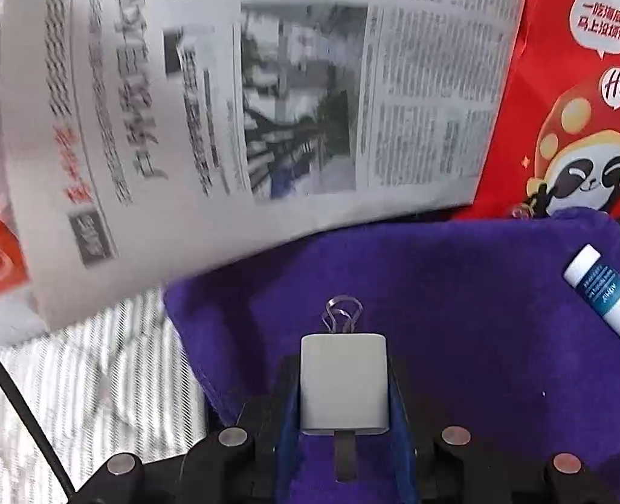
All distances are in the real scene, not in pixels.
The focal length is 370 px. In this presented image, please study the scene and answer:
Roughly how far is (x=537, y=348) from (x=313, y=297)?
6.10 inches

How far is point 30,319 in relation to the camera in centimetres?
18.5

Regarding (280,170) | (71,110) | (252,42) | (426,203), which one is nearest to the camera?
(71,110)

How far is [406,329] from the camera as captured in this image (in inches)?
8.67

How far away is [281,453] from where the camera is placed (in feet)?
0.24

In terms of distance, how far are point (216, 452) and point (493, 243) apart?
0.24 m

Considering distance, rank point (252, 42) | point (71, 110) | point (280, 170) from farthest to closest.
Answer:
point (280, 170)
point (252, 42)
point (71, 110)

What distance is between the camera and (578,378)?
0.19m

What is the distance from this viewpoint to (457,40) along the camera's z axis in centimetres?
16.5

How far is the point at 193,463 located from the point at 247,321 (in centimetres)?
14.7

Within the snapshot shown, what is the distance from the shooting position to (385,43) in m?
0.16

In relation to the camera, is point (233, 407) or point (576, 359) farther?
point (576, 359)

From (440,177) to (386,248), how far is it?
0.188 feet

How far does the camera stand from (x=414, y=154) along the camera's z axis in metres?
0.21

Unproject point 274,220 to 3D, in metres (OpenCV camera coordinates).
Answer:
(-0.019, -0.017, 0.196)

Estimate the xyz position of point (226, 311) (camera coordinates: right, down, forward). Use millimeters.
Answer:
(-46, 32, 197)

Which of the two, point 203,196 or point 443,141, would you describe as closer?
point 203,196

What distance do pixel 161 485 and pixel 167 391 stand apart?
0.480ft

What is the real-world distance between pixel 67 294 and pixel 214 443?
0.08 m

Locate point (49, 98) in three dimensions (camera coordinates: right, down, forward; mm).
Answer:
(-106, -63, 113)

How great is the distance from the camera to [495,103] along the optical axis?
195mm

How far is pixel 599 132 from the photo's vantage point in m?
0.21

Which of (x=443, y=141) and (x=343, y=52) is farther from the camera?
(x=443, y=141)
